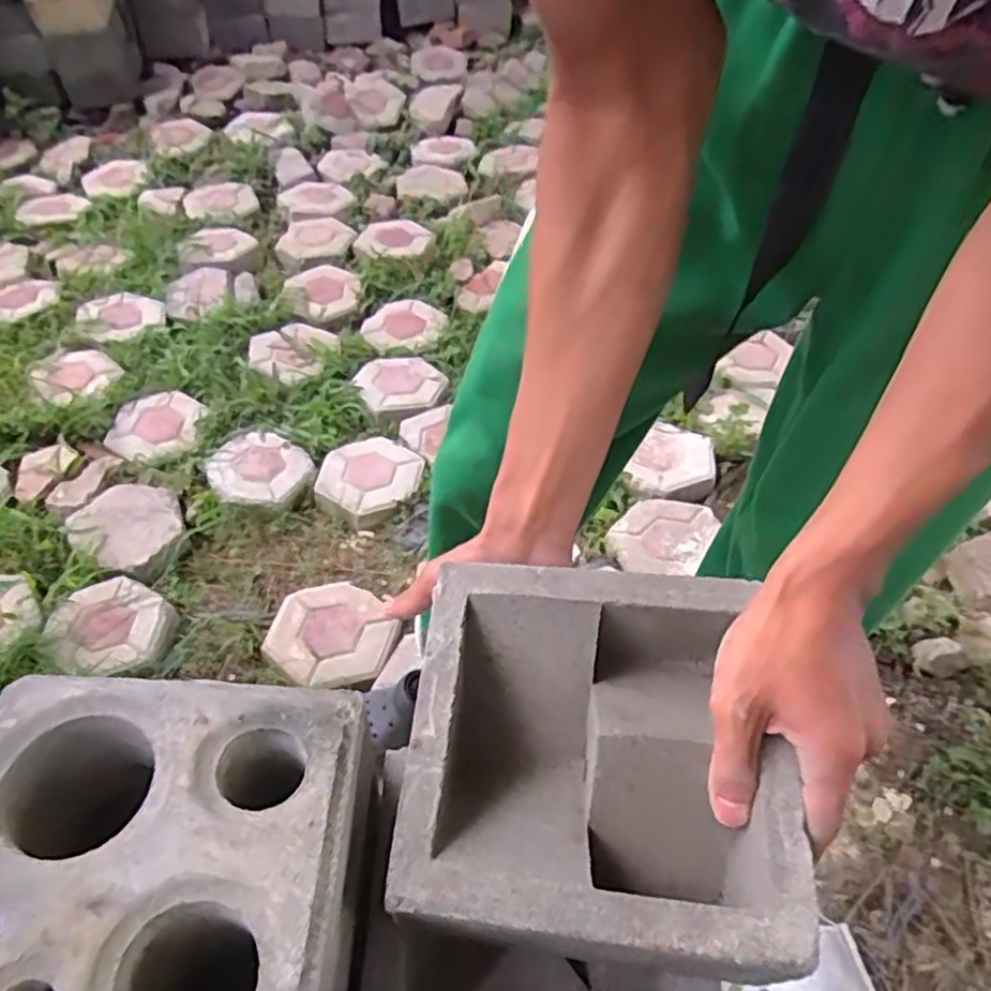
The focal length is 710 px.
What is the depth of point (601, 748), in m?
0.36
